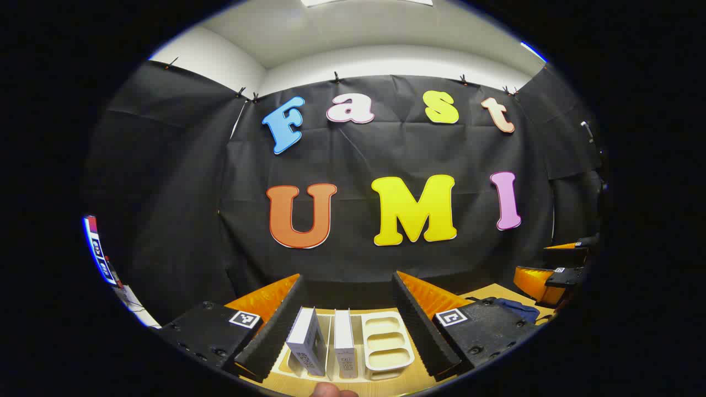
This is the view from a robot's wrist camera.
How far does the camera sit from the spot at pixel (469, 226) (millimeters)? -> About 599 mm
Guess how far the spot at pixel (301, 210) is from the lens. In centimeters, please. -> About 70 cm
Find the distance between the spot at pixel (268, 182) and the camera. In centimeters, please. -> About 74 cm
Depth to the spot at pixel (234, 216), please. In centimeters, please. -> About 67 cm
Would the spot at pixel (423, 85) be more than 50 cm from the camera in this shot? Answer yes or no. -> Yes
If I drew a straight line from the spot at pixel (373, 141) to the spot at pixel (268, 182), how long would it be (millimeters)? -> About 517 mm
